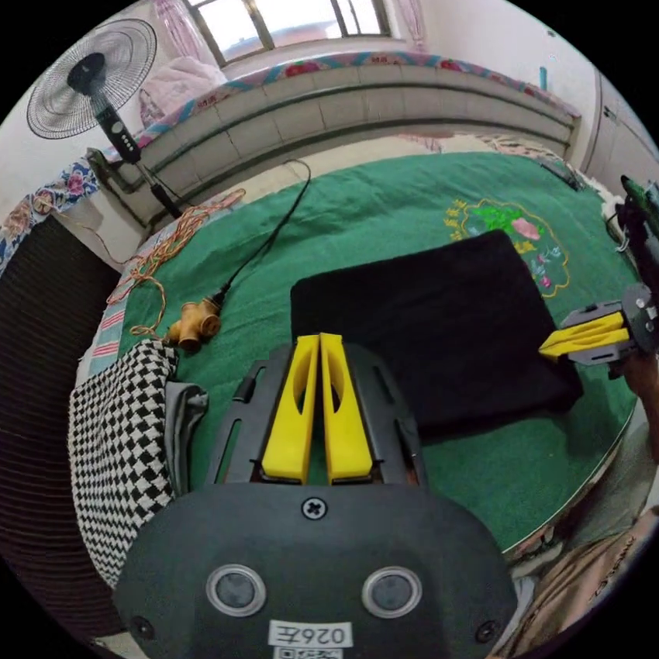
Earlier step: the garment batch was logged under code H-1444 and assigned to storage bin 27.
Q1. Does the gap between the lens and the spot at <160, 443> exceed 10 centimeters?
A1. Yes

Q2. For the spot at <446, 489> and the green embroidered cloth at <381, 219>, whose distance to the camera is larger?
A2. The green embroidered cloth at <381, 219>

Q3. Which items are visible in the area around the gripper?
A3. Fan, cords, folded fabrics, green cloth, second gripper

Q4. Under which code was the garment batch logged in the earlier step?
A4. H-1444

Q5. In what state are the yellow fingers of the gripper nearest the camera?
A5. The yellow fingers are nearly closed, with their tips close together.

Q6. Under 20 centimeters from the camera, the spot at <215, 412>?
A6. No

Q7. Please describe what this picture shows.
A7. A wide-angle view shows a gripper with yellow fingers above a green surface with a folded black fabric on it, while a second gripper touches the fabric from the right and a fan stands near a window.

